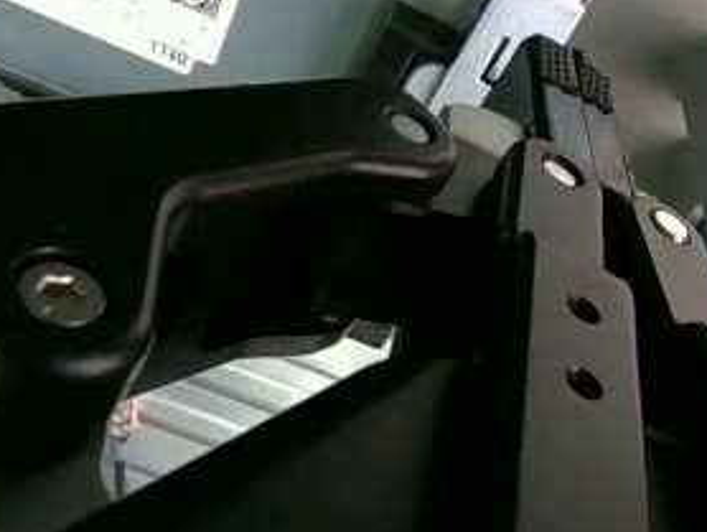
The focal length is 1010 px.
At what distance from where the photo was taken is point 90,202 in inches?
3.33

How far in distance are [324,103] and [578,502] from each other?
0.055 metres

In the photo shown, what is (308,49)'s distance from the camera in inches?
8.41

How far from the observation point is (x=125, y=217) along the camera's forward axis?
3.33 inches

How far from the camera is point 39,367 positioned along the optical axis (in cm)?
7.1

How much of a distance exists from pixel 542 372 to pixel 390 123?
41mm

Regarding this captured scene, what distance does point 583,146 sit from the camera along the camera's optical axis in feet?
0.435

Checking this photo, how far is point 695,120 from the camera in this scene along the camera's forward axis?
1.119ft

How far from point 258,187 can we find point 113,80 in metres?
0.141

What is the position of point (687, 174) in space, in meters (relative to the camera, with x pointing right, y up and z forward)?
(0.129, 0.035, 0.374)

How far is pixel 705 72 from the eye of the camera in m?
0.349

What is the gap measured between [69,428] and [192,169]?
0.027 meters

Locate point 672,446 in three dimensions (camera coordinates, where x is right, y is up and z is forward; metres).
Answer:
(0.030, -0.017, 0.095)

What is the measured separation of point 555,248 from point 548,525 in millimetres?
39

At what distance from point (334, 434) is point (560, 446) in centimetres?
1.8

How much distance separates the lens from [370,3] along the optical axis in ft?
0.671

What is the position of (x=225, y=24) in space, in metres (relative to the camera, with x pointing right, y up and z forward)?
(-0.027, 0.051, 0.213)

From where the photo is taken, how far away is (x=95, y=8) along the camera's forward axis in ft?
0.709
